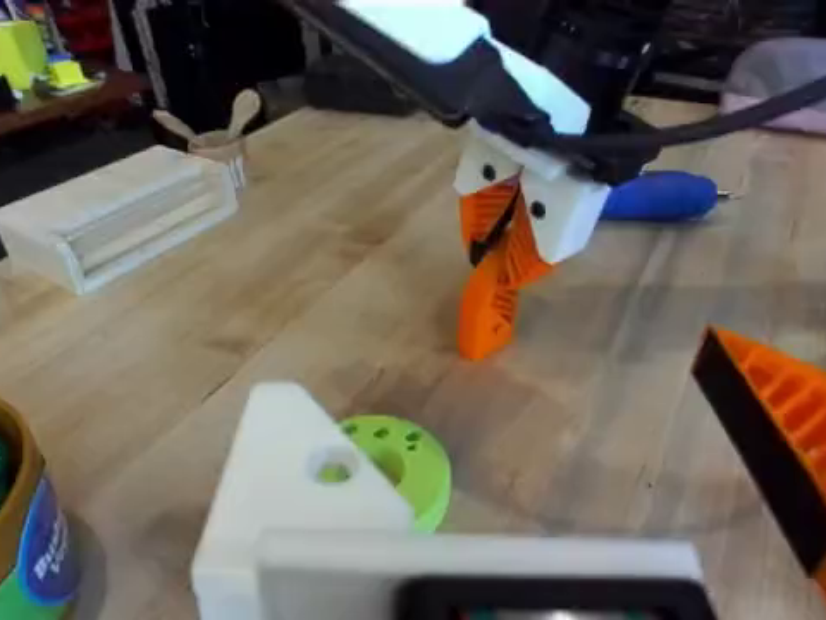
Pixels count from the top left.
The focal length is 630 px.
Prompt: Between the yellow bucket and the green disc, what's closest to the camera?
Response: Between the yellow bucket and the green disc, the one closer to the camera is the yellow bucket.

Prompt: Which is the closer of the two, the wooden block or the bare white holder?
Response: The nearer to the camera, of the wooden block and the bare white holder, is the bare white holder.

Prompt: The blue screwdriver — depth?
Response: The range from the camera to the blue screwdriver is 0.587 metres.

